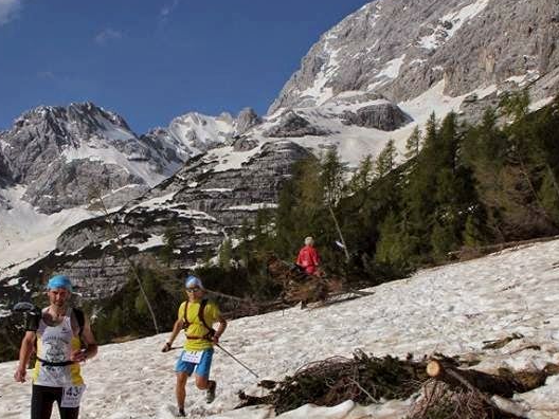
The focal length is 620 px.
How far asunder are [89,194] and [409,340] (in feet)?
100

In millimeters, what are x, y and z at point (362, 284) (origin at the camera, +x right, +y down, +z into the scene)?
(2977, 2678, 22782)

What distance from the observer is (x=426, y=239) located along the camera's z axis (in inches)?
2222

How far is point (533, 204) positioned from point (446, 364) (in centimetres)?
3469

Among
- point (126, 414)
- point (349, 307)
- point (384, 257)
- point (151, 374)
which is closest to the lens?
point (126, 414)

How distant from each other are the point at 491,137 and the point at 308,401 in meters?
57.2

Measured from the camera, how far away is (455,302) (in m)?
14.3

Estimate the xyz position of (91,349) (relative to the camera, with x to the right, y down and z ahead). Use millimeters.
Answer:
(-2196, 1629, 7154)

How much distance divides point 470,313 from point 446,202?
50.0 meters

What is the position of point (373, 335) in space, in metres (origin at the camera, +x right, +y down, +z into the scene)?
(1.83, 2.49, 12.51)

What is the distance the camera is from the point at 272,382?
9.33 meters

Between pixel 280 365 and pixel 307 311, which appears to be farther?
pixel 307 311

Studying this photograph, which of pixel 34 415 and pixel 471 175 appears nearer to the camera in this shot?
pixel 34 415

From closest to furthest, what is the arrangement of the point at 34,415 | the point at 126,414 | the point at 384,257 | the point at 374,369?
the point at 34,415 → the point at 374,369 → the point at 126,414 → the point at 384,257

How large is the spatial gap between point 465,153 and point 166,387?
200ft

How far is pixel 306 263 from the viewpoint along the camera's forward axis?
825 inches

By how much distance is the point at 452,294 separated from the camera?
15580 millimetres

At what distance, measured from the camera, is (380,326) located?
13532 mm

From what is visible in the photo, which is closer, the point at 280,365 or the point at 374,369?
the point at 374,369

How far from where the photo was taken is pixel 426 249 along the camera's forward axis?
182 ft

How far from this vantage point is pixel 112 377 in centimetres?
1397

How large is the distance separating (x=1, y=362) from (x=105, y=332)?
1217 inches

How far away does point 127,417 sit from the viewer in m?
10.1
